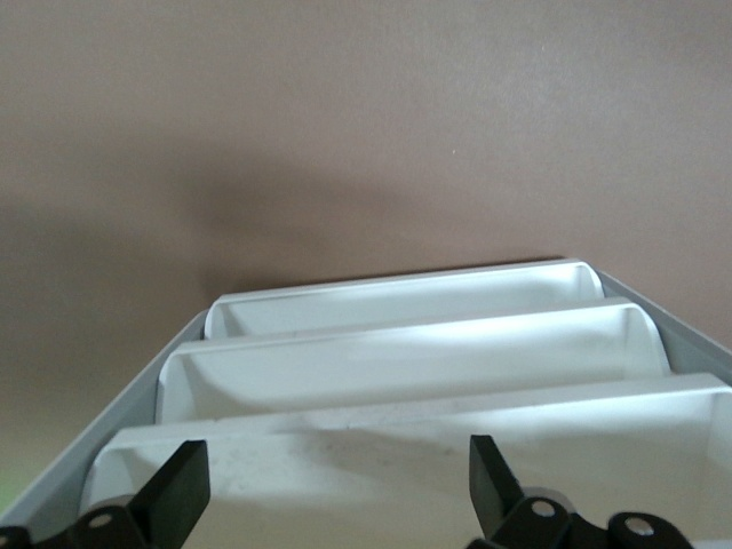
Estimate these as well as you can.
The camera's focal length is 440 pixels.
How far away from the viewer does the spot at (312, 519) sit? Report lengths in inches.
The camera is 7.2 inches from the spot at (312, 519).
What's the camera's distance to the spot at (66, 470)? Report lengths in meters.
Its depth is about 0.167 meters.
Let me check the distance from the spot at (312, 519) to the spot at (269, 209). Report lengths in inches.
approx 7.5 inches
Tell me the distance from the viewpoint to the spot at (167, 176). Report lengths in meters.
Roughly 0.289 meters.
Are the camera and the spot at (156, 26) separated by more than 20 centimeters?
yes
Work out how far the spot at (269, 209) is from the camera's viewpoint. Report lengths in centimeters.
It's roughly 29.6 centimeters from the lens.
